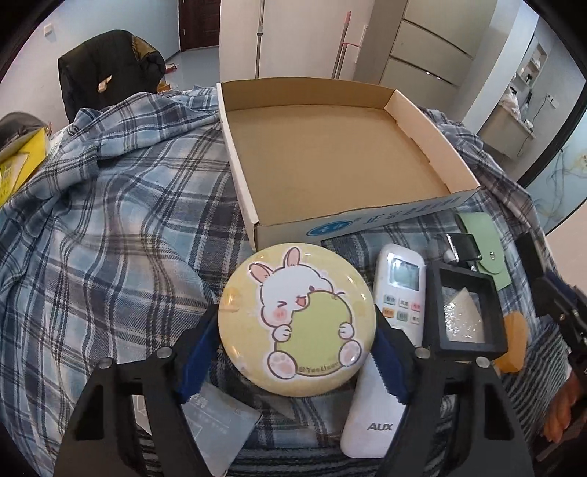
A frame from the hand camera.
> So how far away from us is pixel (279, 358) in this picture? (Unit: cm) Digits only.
8.0
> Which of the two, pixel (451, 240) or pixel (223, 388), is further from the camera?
pixel (451, 240)
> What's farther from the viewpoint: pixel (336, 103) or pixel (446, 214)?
pixel (336, 103)
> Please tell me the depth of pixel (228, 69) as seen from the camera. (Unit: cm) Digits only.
114.0
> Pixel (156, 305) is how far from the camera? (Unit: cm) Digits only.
11.8
